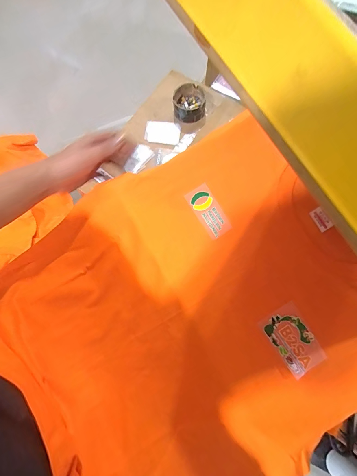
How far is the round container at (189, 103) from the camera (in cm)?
67.6
